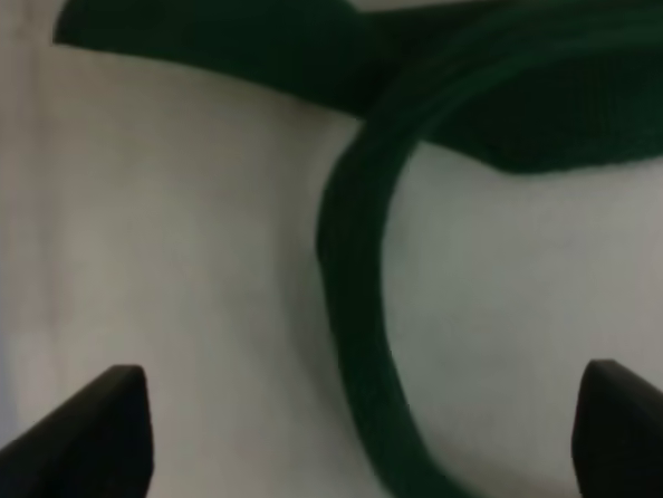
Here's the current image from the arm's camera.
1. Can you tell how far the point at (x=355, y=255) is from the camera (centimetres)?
18.8
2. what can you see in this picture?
dark green fabric strips, pale cloth-like surface, black gripper tips
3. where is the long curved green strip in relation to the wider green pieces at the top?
it crosses over them
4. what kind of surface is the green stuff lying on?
a plain, pale cream or beige surface that looks like fabric
